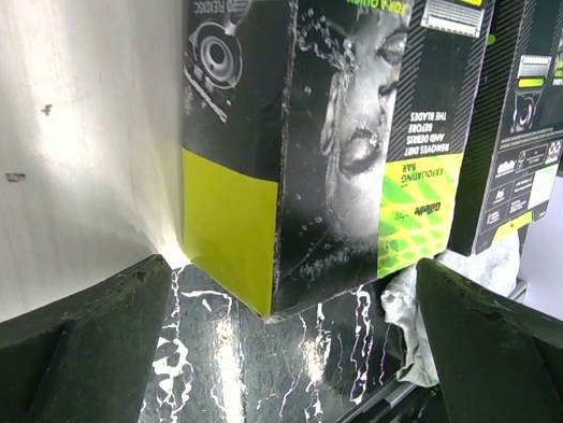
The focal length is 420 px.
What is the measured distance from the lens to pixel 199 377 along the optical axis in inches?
10.74

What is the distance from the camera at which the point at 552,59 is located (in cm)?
19.1

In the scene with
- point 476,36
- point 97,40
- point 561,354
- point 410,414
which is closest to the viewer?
point 561,354

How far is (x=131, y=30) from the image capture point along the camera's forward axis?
0.410 ft

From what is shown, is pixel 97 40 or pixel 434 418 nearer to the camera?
pixel 97 40

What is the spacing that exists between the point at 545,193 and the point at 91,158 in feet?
0.805

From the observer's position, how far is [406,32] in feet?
0.409

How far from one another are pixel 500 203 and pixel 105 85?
0.182m

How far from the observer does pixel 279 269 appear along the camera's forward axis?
118 mm

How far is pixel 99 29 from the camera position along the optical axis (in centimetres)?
12.0

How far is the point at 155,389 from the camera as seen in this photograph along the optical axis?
0.253 m

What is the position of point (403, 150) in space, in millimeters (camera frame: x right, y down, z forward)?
(42, -21, 141)

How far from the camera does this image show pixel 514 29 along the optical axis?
162 millimetres

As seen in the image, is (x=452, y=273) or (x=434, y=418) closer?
(x=452, y=273)

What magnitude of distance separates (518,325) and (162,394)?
0.754 ft

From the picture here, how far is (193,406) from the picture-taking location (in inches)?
10.95

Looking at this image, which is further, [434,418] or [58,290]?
[434,418]

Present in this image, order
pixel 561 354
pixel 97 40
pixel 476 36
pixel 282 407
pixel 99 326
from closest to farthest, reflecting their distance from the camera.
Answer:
pixel 561 354 → pixel 99 326 → pixel 97 40 → pixel 476 36 → pixel 282 407

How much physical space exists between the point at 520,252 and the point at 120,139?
649 millimetres

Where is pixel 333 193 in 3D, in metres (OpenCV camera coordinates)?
(0.016, -0.005, 0.124)

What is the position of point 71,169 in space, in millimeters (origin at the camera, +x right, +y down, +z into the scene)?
(-62, -12, 126)

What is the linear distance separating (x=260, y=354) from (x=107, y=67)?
0.235m
